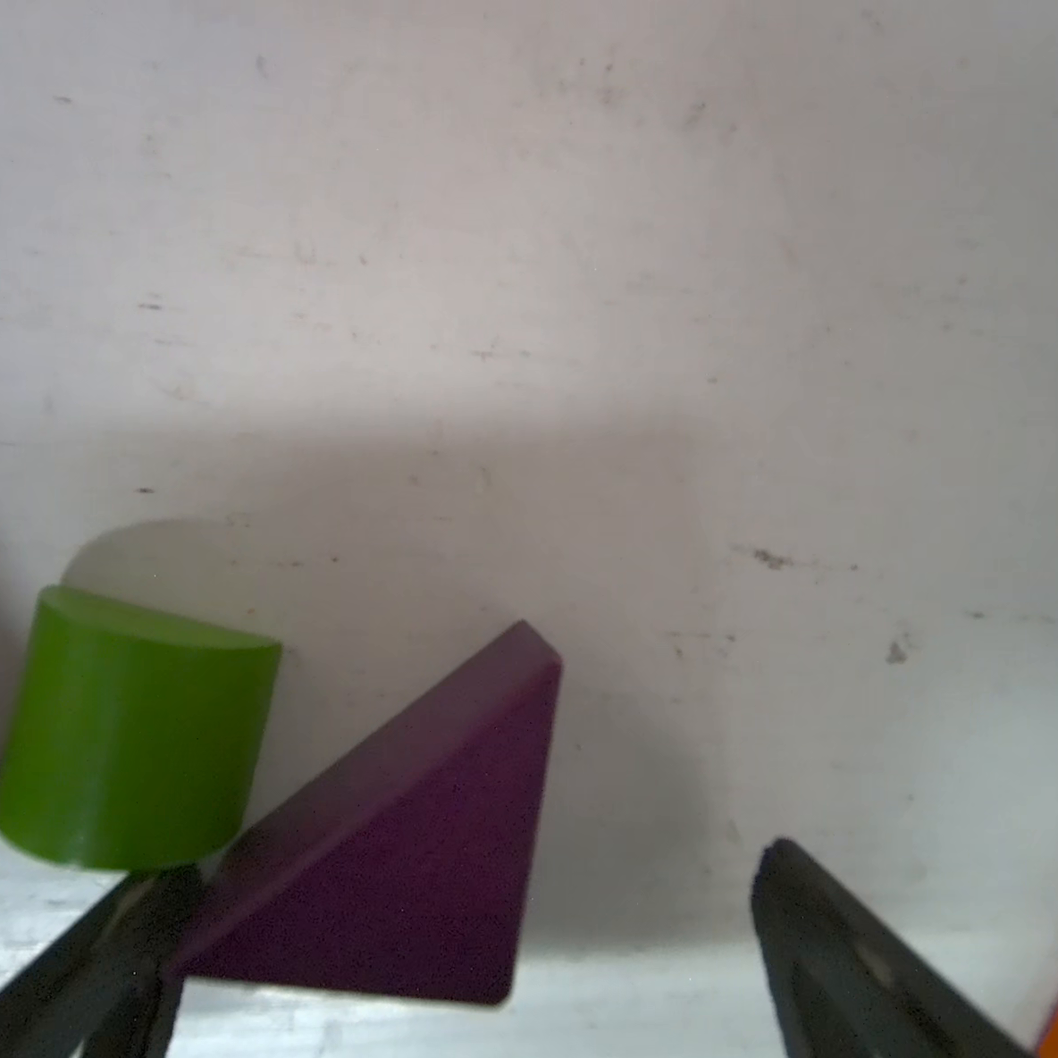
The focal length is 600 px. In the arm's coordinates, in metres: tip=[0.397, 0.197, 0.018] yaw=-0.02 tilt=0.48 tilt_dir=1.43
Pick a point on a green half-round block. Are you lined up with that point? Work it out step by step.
Green half-round block: pixel (130, 734)
Going straight down, the gripper lands at: (481, 875)
Gap right in the picture ~ -0.048 m
Gap up in the picture ~ 0.024 m
Picture right, in the arm's axes = (cos(yaw), sin(yaw)) = (cos(-0.02), sin(-0.02)) = (1.000, -0.020)
Picture up, in the arm's axes = (-sin(yaw), cos(yaw)) = (0.020, 1.000)
Move = gap right * picture right + gap up * picture up = -0.048 * (1.000, -0.020) + 0.024 * (0.020, 1.000) = (-0.048, 0.025) m
Goal = tip + move = (0.397, 0.197) + (-0.048, 0.025) = (0.349, 0.222) m
Length of the move = sqrt((-0.048)**2 + 0.025**2) = 0.054 m
Lined up (within 0.02 m)? 0.054 >= 0.02, so no
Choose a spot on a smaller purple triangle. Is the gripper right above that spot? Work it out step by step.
Smaller purple triangle: pixel (416, 835)
Going straight down, the gripper lands at: (481, 875)
Gap right in the picture ~ -0.009 m
Gap up in the picture ~ 0.016 m
Picture right, in the arm's axes = (cos(yaw), sin(yaw)) = (cos(-0.02), sin(-0.02)) = (1.000, -0.020)
Picture up, in the arm's axes = (-sin(yaw), cos(yaw)) = (0.020, 1.000)
Move = gap right * picture right + gap up * picture up = -0.009 * (1.000, -0.020) + 0.016 * (0.020, 1.000) = (-0.009, 0.016) m
Goal = tip + move = (0.397, 0.197) + (-0.009, 0.016) = (0.388, 0.213) m
Length of the move = sqrt((-0.009)**2 + 0.016**2) = 0.018 m
Lined up (within 0.02 m)? 0.018 < 0.02, so yes
